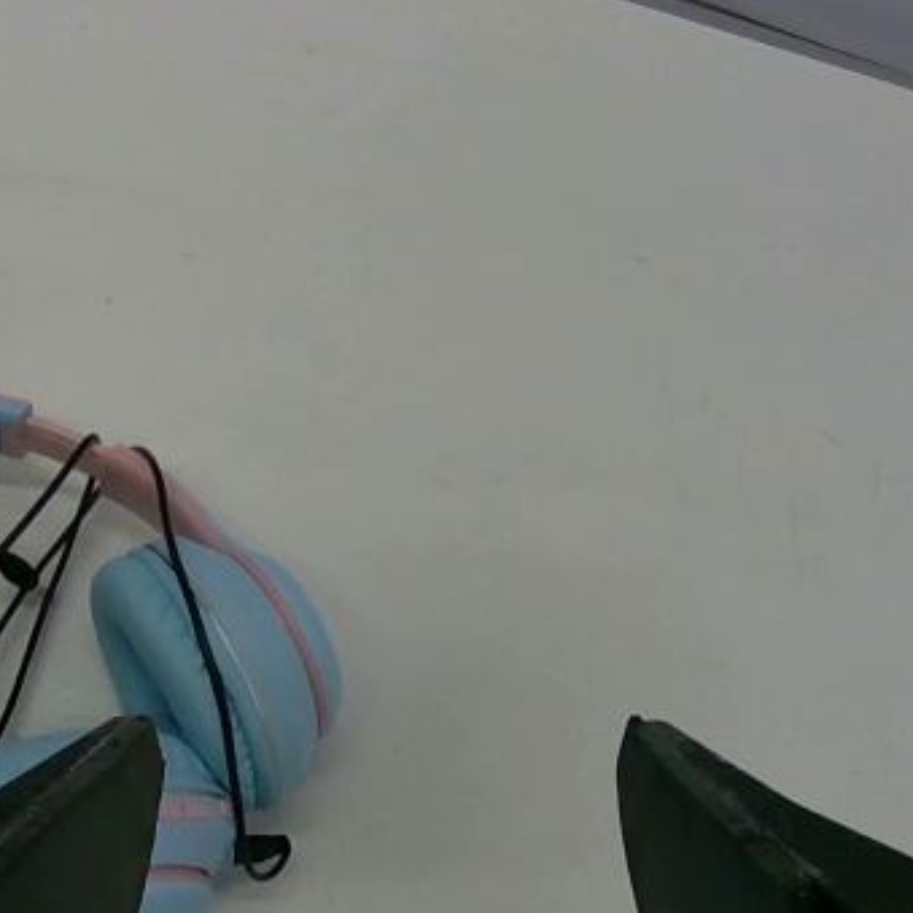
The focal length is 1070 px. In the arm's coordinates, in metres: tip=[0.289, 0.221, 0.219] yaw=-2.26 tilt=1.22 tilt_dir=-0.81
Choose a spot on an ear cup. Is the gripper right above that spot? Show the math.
Ear cup: pixel (144, 631)
Going straight down, the gripper lands at: (220, 859)
Gap right in the image: about -0.027 m
Gap up in the image: about 0.061 m
Image right, in the arm's axes = (cos(yaw), sin(yaw)) = (cos(-2.26), sin(-2.26)) = (-0.636, -0.772)
Image up, in the arm's axes = (-sin(yaw), cos(yaw)) = (0.772, -0.636)
Move = gap right * image right + gap up * image up = -0.027 * (-0.636, -0.772) + 0.061 * (0.772, -0.636) = (0.064, -0.018) m
New position = tip + move = (0.289, 0.221) + (0.064, -0.018) = (0.353, 0.203) m
Distance to move = sqrt(0.064^2 + (-0.018)^2) = 0.066 m
Lined up (within 0.02 m)? 0.066 >= 0.02, so no
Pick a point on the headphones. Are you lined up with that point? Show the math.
Headphones: pixel (216, 650)
Going straight down, the gripper lands at: (220, 859)
Gap right in the image: about -0.007 m
Gap up in the image: about 0.055 m
Image right, in the arm's axes = (cos(yaw), sin(yaw)) = (cos(-2.26), sin(-2.26)) = (-0.636, -0.772)
Image up, in the arm's axes = (-sin(yaw), cos(yaw)) = (0.772, -0.636)
Move = gap right * image right + gap up * image up = -0.007 * (-0.636, -0.772) + 0.055 * (0.772, -0.636) = (0.047, -0.030) m
New position = tip + move = (0.289, 0.221) + (0.047, -0.030) = (0.336, 0.191) m
Distance to move = sqrt(0.047^2 + (-0.030)^2) = 0.056 m
Lined up (within 0.02 m)? 0.056 >= 0.02, so no
